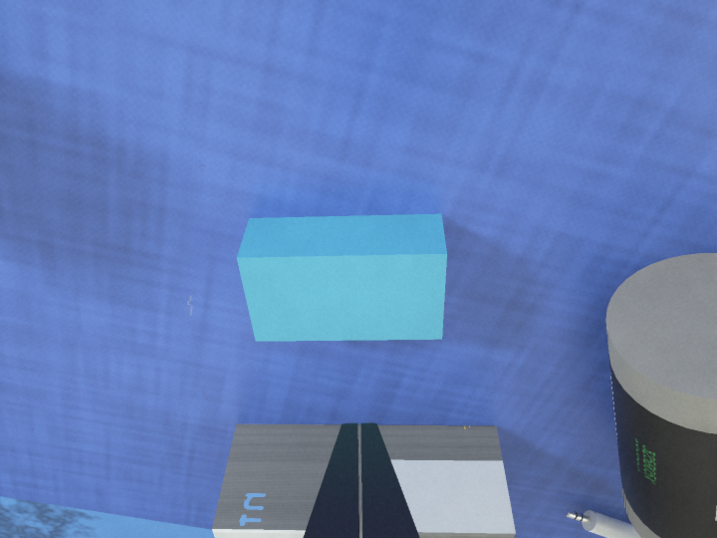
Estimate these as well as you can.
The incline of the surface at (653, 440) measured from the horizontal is 52 degrees.
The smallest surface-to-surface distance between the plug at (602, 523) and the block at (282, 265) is 15.0 cm.
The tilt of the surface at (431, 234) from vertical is 0 degrees.
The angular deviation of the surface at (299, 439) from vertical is 0 degrees.
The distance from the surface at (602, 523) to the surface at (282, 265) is 21.7 cm.
